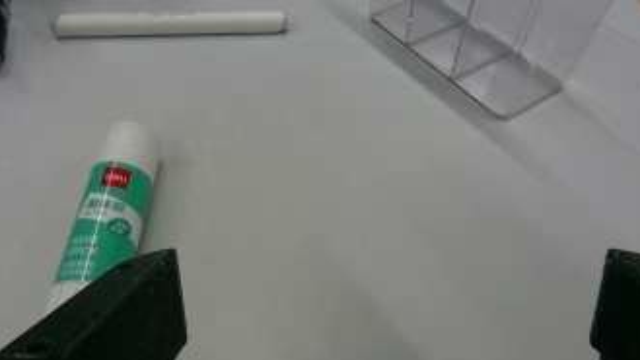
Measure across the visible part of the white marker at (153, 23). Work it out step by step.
Actual size: about 14.3 cm
Edges: (51, 26), (284, 21)
Size in pixels = sqrt((284 - 51)^2 + (26 - 21)^2) = 233 px
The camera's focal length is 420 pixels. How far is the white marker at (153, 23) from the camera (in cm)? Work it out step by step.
Distance from the camera = focal length * actual size / size in pixels = 420 * 14.3 / 233 = 25.8 cm
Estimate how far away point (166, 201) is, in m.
0.200
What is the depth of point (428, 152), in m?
0.224
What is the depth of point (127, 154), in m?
0.183
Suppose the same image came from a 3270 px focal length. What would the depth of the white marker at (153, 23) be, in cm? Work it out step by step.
Distance from the camera = focal length * actual size / size in pixels = 3270 * 14.3 / 233 = 200.7 cm
